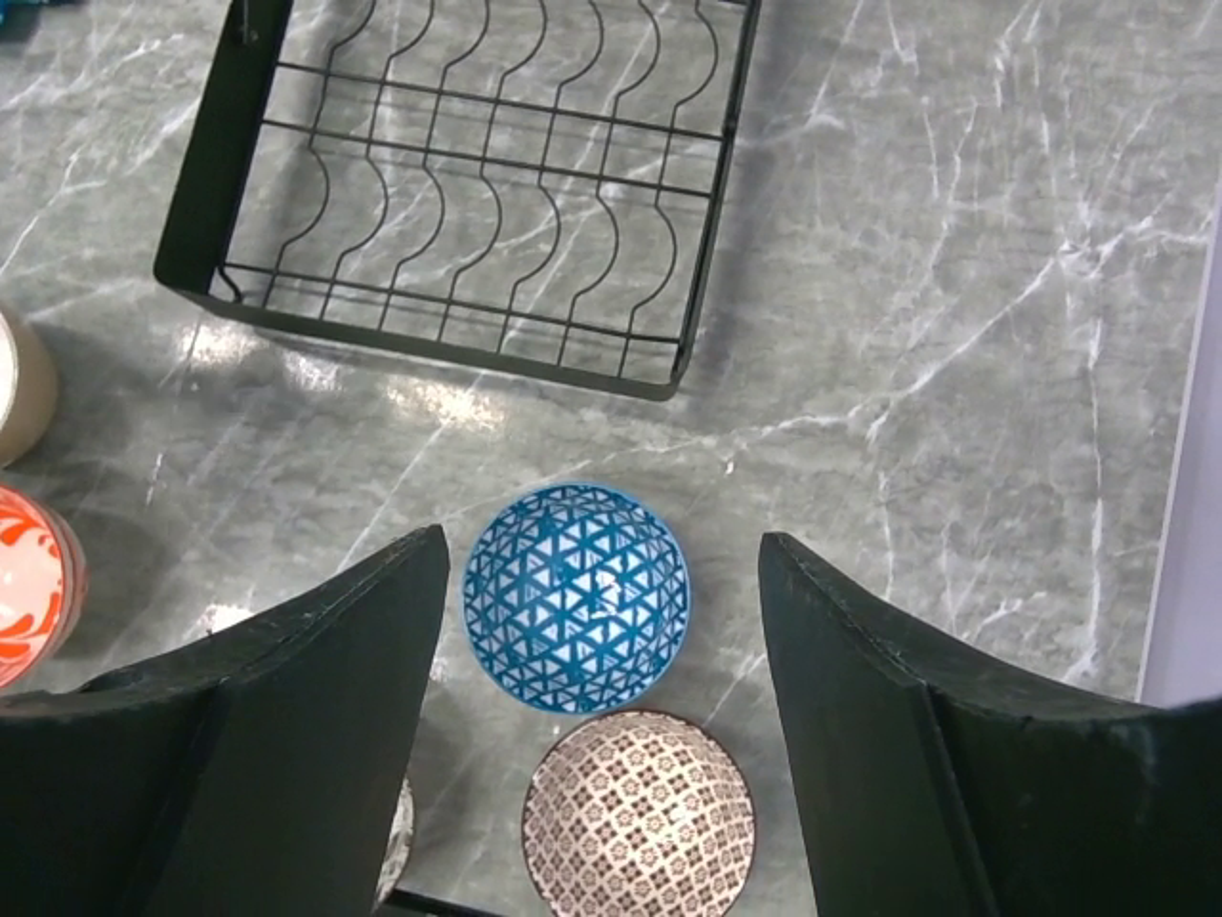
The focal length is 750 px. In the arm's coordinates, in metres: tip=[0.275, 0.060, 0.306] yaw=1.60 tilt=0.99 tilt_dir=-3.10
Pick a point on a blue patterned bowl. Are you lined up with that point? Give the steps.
Blue patterned bowl: at (575, 583)
Where the gripper would land if lowered vertically: (634, 546)
Error right in the image ~ -0.035 m
Error up in the image ~ -0.022 m
Image right, in the arm's axes = (cos(yaw), sin(yaw)) = (cos(1.60), sin(1.60)) = (-0.029, 1.000)
Image up, in the arm's axes = (-sin(yaw), cos(yaw)) = (-1.000, -0.029)
Move = error right * image right + error up * image up = -0.035 * (-0.029, 1.000) + (-0.022) * (-1.000, -0.029) = (0.023, -0.034) m
Target = tip + move = (0.275, 0.060) + (0.023, -0.034) = (0.298, 0.026) m
Distance to move = sqrt(0.023**2 + (-0.034)**2) = 0.041 m
Lined up (within 0.02 m)? 0.041 >= 0.02, so no
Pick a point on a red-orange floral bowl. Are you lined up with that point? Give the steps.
Red-orange floral bowl: at (35, 629)
Where the gripper would land if lowered vertically: (634, 546)
Error right in the image ~ -0.343 m
Error up in the image ~ -0.047 m
Image right, in the arm's axes = (cos(yaw), sin(yaw)) = (cos(1.60), sin(1.60)) = (-0.029, 1.000)
Image up, in the arm's axes = (-sin(yaw), cos(yaw)) = (-1.000, -0.029)
Move = error right * image right + error up * image up = -0.343 * (-0.029, 1.000) + (-0.047) * (-1.000, -0.029) = (0.057, -0.342) m
Target = tip + move = (0.275, 0.060) + (0.057, -0.342) = (0.332, -0.282) m
Distance to move = sqrt(0.057**2 + (-0.342)**2) = 0.347 m
Lined up (within 0.02 m)? 0.347 >= 0.02, so no
